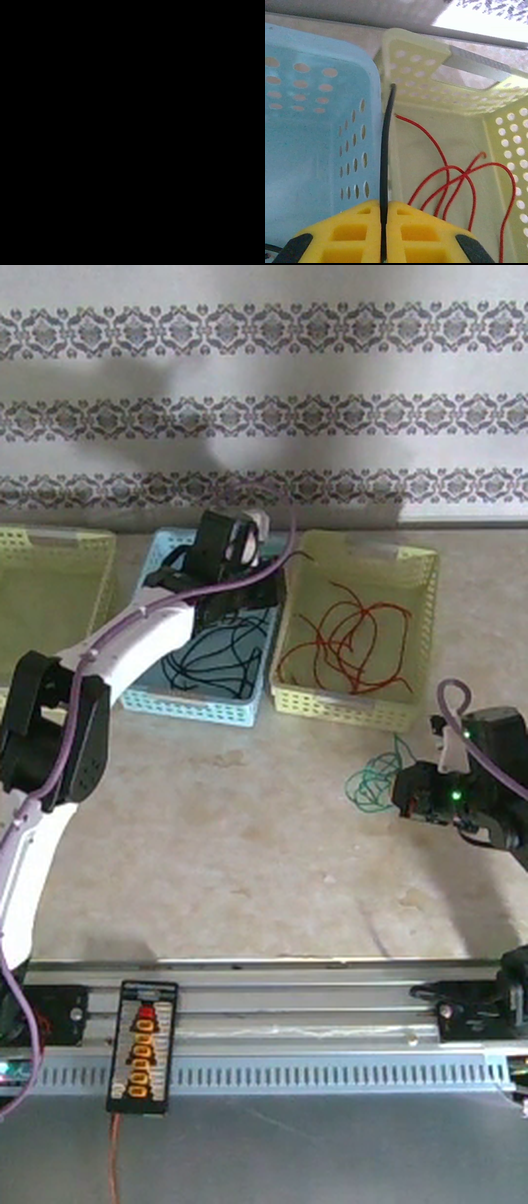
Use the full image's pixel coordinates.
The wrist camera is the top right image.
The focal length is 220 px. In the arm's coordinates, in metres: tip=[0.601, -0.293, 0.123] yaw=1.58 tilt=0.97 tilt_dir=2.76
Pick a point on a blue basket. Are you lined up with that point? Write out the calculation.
Blue basket: pixel (293, 137)
Spot straight below the gripper: (326, 218)
Gap right in the picture ≈ -0.034 m
Gap up in the picture ≈ 0.060 m
Picture right, in the arm's axes = (cos(yaw), sin(yaw)) = (cos(1.58), sin(1.58)) = (-0.009, 1.000)
Picture up, in the arm's axes = (-sin(yaw), cos(yaw)) = (-1.000, -0.009)
Move = gap right × picture right + gap up × picture up = -0.034 × (-0.009, 1.000) + 0.060 × (-1.000, -0.009) = (-0.060, -0.035) m
Target = tip + move = (0.601, -0.293) + (-0.060, -0.035) = (0.541, -0.328) m
Length of the move = √((-0.060)² + (-0.035)²) = 0.069 m
Lined up (within 0.02 m)? 0.069 ≥ 0.02, so no
